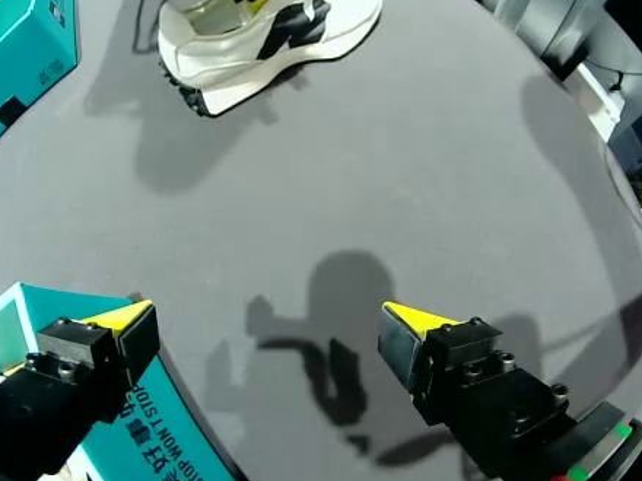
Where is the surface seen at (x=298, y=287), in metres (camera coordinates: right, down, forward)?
(-0.019, 0.041, 0.263)

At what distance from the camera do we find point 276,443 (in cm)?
23.4

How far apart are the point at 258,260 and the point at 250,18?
224 mm

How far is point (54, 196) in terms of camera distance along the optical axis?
27.7cm

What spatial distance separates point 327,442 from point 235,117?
33.2 centimetres

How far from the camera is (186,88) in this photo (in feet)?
0.860

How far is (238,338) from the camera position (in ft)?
0.831

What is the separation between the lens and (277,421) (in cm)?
23.9

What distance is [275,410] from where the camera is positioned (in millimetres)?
241

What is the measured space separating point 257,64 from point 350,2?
0.135m

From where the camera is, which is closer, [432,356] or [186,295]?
[432,356]

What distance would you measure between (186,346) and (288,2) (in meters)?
0.333

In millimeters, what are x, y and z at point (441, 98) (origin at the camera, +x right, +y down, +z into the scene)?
(139, -152, 300)

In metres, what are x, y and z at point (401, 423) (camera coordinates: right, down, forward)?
(0.077, 0.167, 0.238)

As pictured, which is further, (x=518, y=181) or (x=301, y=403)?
(x=518, y=181)

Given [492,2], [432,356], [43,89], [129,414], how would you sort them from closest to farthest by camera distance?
[432,356]
[129,414]
[43,89]
[492,2]

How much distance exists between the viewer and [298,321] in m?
0.257

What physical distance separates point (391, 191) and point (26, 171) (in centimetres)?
48.5

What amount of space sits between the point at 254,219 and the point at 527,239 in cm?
27.6

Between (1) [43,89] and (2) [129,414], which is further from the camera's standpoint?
(1) [43,89]

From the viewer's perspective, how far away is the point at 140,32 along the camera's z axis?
12.94 inches

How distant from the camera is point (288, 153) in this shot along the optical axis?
0.287 meters

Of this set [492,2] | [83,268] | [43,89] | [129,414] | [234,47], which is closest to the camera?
[129,414]
